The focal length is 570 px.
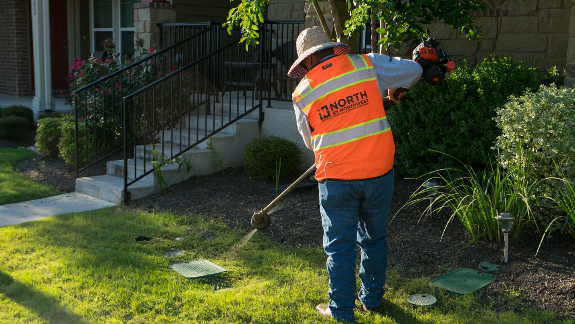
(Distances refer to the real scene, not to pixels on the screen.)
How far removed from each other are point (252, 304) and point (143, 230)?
197 cm

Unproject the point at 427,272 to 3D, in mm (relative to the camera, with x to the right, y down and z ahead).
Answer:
(1025, 810, 4186)

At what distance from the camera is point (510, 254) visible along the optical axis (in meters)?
4.21

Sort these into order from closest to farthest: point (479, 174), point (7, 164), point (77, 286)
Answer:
point (77, 286) → point (479, 174) → point (7, 164)

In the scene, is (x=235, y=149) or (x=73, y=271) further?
(x=235, y=149)

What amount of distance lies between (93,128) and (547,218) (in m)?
5.89

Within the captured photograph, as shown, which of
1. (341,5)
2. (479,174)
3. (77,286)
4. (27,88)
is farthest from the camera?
(27,88)

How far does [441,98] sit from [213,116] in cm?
290

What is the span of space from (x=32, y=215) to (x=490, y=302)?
462 centimetres

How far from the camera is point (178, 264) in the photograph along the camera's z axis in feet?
14.9

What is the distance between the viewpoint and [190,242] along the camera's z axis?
5.04 meters

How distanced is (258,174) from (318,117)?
349 centimetres

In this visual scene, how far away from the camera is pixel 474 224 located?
4.47 meters

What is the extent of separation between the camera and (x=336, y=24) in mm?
5958

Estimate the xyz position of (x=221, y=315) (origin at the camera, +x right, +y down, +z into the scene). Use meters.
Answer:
(-0.42, 0.97, 3.64)

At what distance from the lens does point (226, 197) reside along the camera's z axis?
20.7 ft

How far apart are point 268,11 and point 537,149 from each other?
22.5 feet

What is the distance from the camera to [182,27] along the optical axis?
29.6ft

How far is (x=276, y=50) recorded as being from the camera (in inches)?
335

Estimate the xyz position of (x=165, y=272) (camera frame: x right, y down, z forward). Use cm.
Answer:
(-92, 83, 432)

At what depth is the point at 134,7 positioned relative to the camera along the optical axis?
9576 millimetres

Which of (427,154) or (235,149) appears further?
(235,149)

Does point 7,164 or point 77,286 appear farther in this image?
point 7,164
